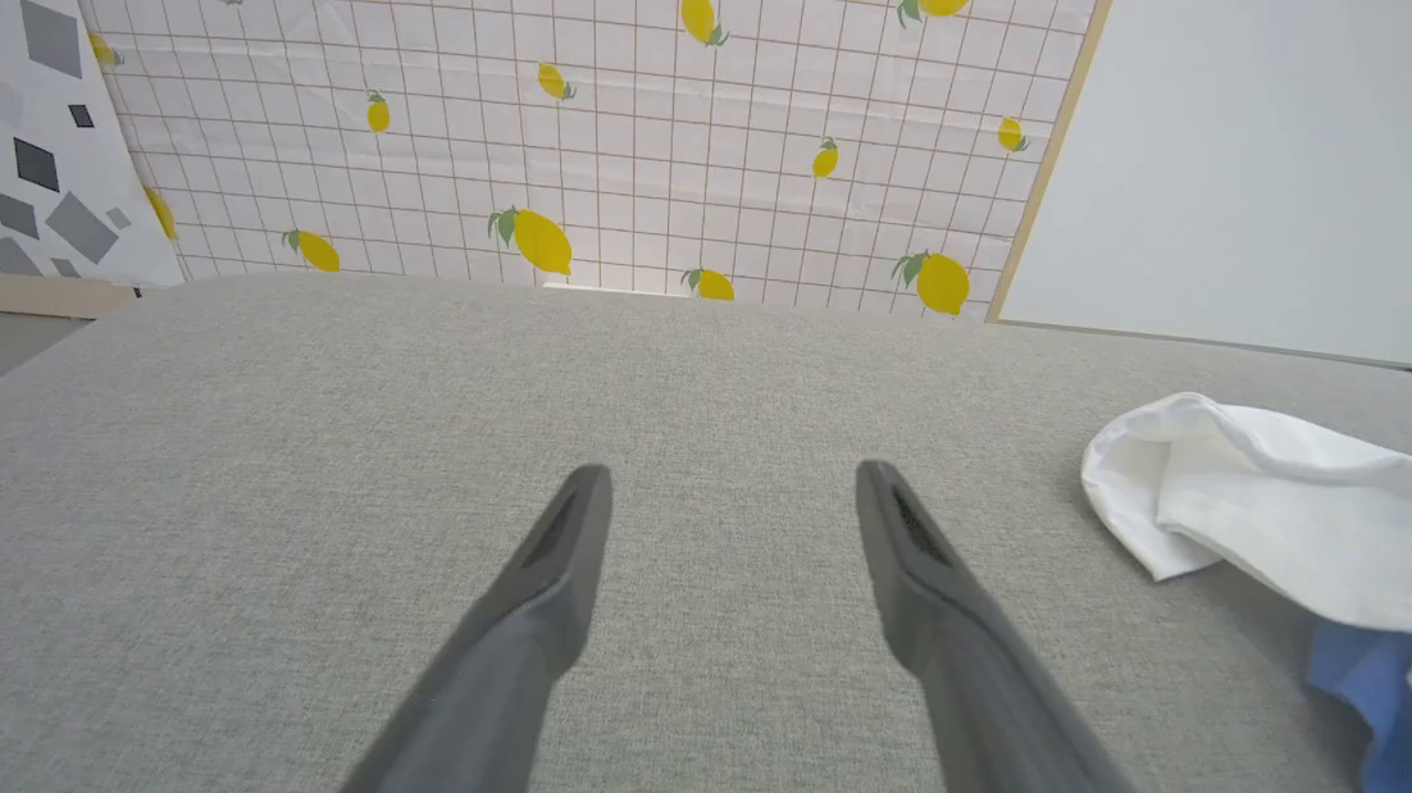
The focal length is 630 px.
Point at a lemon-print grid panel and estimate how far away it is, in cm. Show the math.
Pixel: (611, 128)
Edges: (132, 156), (1047, 156)
Apparent size = 1047 - 132 = 915 px
True size ≈ 127.0 cm
Distance from the camera = focal length × true size / apparent size = 630 × 127.0 / 915 = 87.4 cm
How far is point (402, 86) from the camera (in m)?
0.795
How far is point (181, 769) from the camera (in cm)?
15.9
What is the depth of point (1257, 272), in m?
1.066
